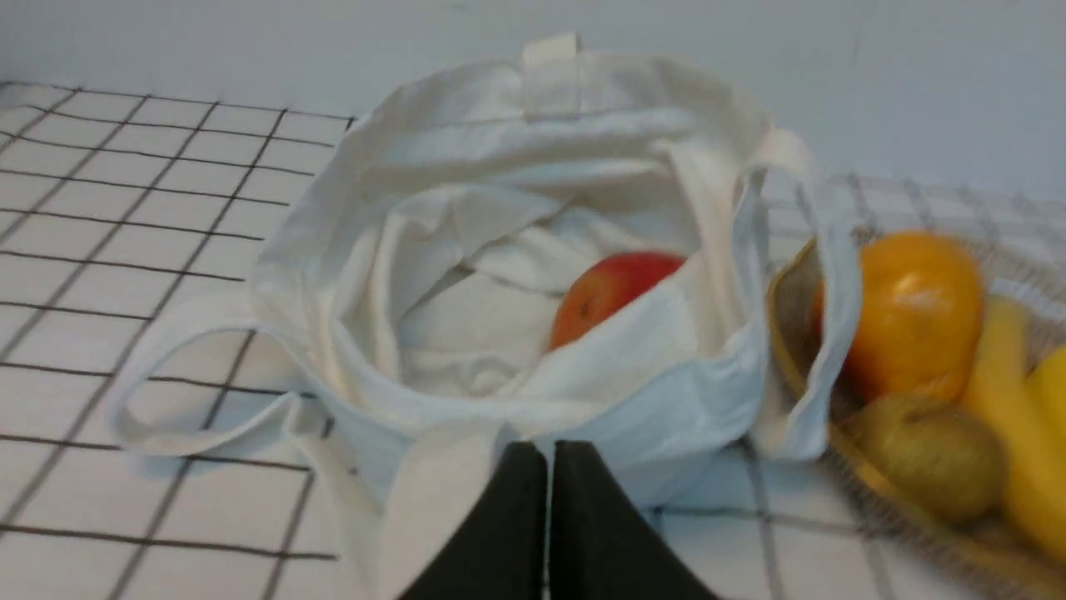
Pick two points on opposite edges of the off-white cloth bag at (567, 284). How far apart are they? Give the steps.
Real size ≈ 26.5 cm
Edge pixels: (116, 435), (827, 198)
Size in the image = √((827 − 116)² + (435 − 198)²) = 749 px
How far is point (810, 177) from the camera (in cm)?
26.0
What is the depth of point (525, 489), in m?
0.097
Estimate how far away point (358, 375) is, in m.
0.237
